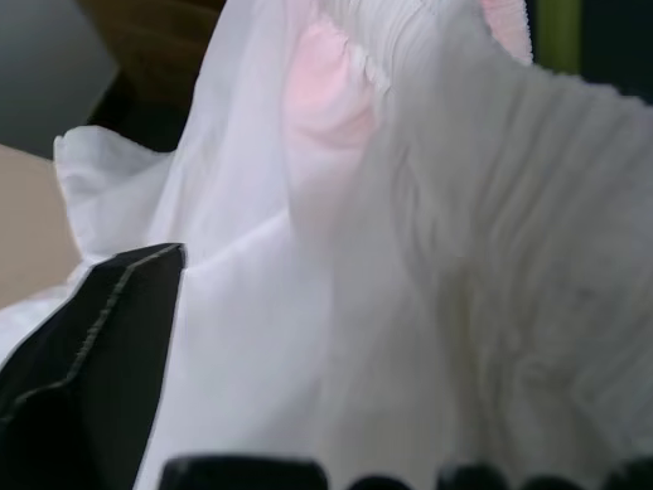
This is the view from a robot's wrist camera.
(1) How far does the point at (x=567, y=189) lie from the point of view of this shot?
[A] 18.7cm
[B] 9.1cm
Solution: B
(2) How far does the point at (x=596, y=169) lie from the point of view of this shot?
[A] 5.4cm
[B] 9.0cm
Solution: B
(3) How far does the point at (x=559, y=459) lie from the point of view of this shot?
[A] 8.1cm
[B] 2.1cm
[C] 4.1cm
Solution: A
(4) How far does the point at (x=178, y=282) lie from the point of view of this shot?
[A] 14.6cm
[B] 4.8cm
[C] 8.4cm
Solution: C
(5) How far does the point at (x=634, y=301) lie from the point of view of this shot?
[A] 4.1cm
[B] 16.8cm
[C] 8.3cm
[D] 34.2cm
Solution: C
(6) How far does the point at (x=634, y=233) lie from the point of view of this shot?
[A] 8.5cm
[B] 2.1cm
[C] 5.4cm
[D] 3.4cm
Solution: A
